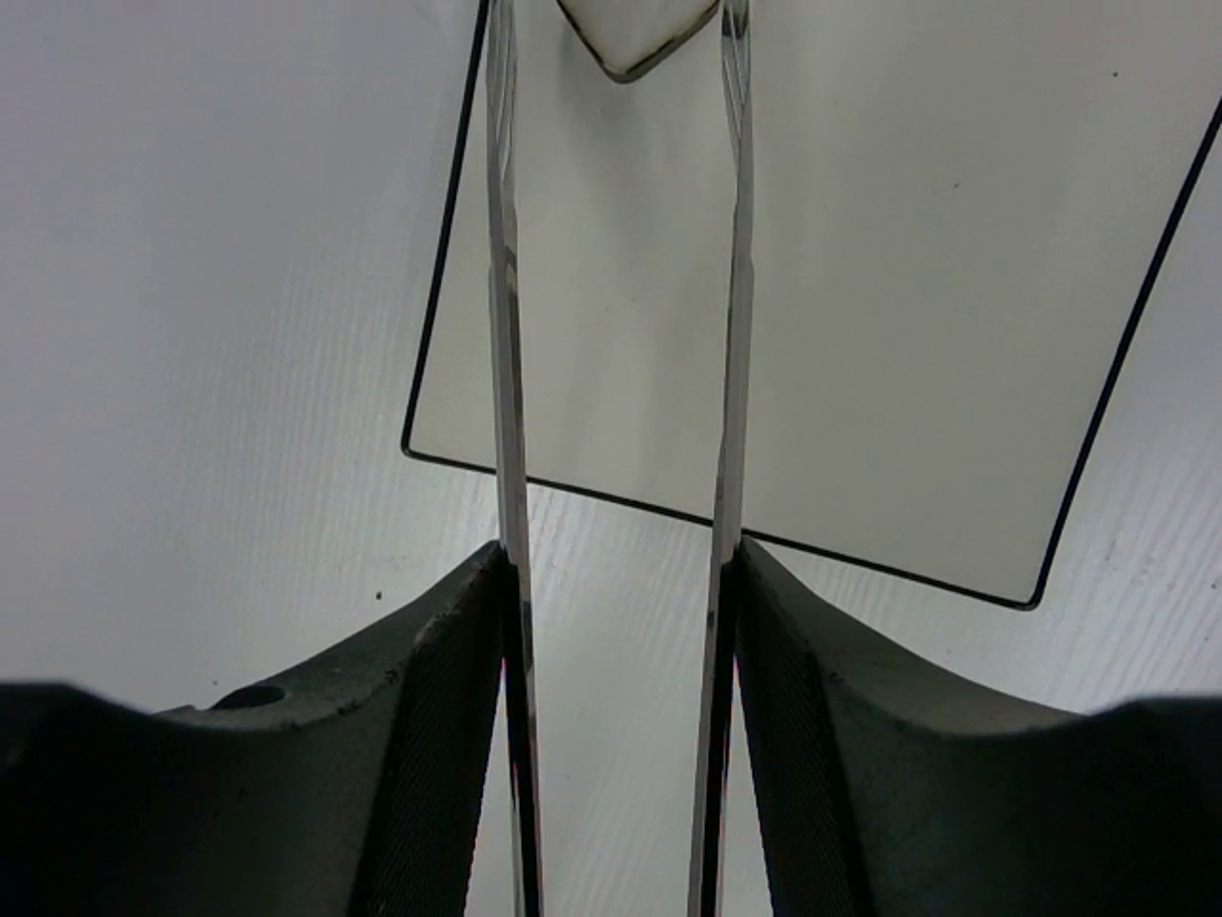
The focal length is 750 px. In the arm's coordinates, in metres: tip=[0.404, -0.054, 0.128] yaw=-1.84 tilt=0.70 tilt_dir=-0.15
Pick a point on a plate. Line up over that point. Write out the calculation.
Plate: at (919, 287)
Spot straight below the gripper: (647, 457)
Offset right in the picture ≈ 0.086 m
Offset up in the picture ≈ 0.056 m
Picture right, in the arm's axes = (cos(yaw), sin(yaw)) = (cos(-1.84), sin(-1.84)) = (-0.266, -0.964)
Picture up, in the arm's axes = (-sin(yaw), cos(yaw)) = (0.964, -0.266)
Move = offset right * picture right + offset up * picture up = 0.086 * (-0.266, -0.964) + 0.056 * (0.964, -0.266) = (0.031, -0.098) m
New position = tip + move = (0.404, -0.054) + (0.031, -0.098) = (0.435, -0.152) m
Length of the move = sqrt(0.031^2 + (-0.098)^2) = 0.103 m
Already lined up (within 0.02 m)? 0.103 >= 0.02, so no
